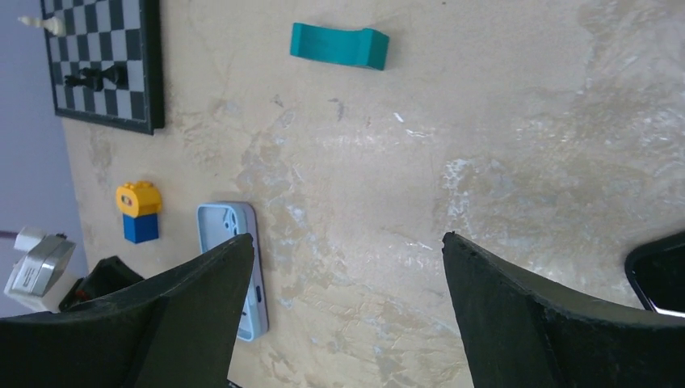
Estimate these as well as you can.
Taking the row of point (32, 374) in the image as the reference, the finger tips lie above it.
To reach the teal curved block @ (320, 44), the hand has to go left.
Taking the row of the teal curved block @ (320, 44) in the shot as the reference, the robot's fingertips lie below it.
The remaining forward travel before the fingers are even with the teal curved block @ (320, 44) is 0.19 metres.
